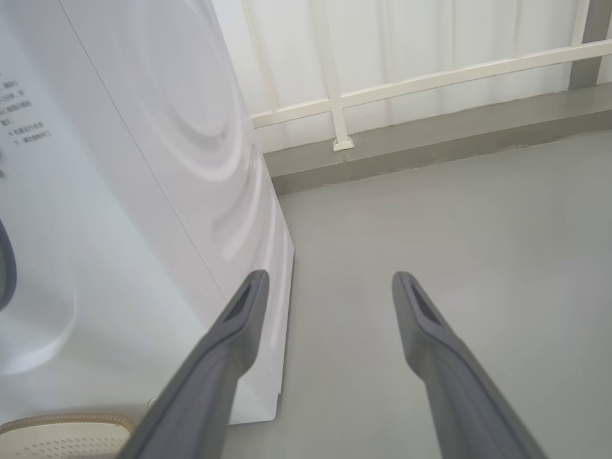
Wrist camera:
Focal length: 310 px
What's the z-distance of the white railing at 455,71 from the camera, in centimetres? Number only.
102.8
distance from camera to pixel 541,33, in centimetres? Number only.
96.7
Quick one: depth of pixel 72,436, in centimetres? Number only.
42.4
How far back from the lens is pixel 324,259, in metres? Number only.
0.784
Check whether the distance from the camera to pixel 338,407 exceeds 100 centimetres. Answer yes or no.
No
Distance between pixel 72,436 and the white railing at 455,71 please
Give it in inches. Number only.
51.1
